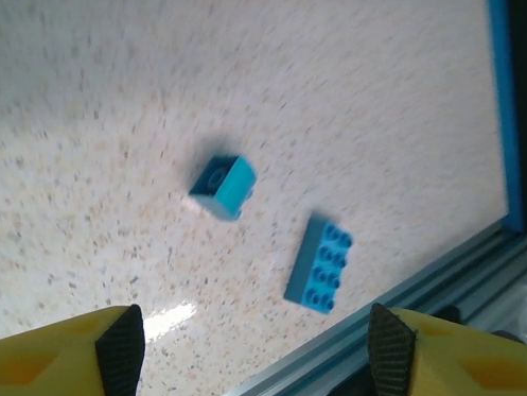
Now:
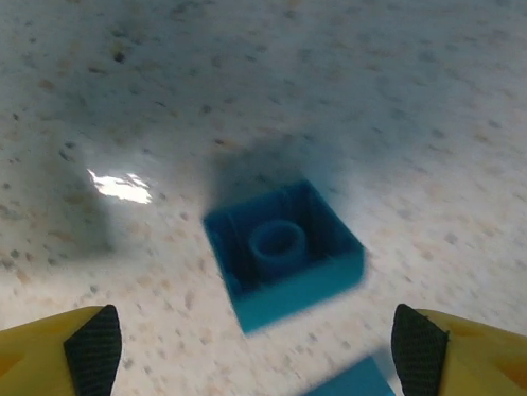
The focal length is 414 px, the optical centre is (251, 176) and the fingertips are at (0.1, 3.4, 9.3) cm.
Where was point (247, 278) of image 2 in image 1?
[208, 194]
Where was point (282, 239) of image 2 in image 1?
[218, 176]
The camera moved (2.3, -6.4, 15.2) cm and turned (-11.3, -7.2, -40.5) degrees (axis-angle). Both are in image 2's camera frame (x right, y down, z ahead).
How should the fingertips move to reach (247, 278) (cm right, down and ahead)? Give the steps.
Match in image 1: (208, 194)
Lens distortion: small
With the camera's turn undone = (208, 194) rotated by (11.3, 7.2, 40.5) degrees = (282, 104)
Shift in y = 104 - 278 = -174 px
Pixels from centre = 104 - 176 = -72 px
Depth = (focal length * move down - pixels from centre * move ahead) / shift = (414 * (-6.4) - (-72) * 15.2) / (-174) = (-2649.6 - (-1094.4)) / (-174) = -1555.2 / (-174) = 8.9 cm
Right of the camera = (x - centre x) * depth / focal length = (247 - 251) * 8.9 / 414 = -0.1 cm
Down from the camera = (y - centre y) * depth / focal length = (278 - 176) * 8.9 / 414 = 2.2 cm
From the fingertips = (right, down, depth) - fingertips = (-0.1, 2.2, 8.9) - (0.1, 3.4, 9.3) = (-0.2, -1.2, -0.4) cm
Between the fingers? maybe
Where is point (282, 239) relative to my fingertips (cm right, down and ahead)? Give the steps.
Match in image 1: (218, 176)
Lens distortion: small
With the camera's turn undone = (218, 176) rotated by (11.3, 7.2, 40.5) degrees = (302, 96)
Shift in y = 96 - 239 = -143 px
Pixels from centre = 96 - 176 = -80 px
Depth = (focal length * move down - pixels from centre * move ahead) / shift = (414 * (-6.4) - (-80) * 15.2) / (-143) = (-2649.6 - (-1216)) / (-143) = -1433.6 / (-143) = 10.0 cm
Right of the camera = (x - centre x) * depth / focal length = (282 - 251) * 10.0 / 414 = 0.7 cm
Down from the camera = (y - centre y) * depth / focal length = (239 - 176) * 10.0 / 414 = 1.5 cm
From the fingertips = (right, down, depth) - fingertips = (0.7, 1.5, 10.0) - (0.1, 3.4, 9.3) = (0.6, -1.9, 0.7) cm
Between the fingers? maybe
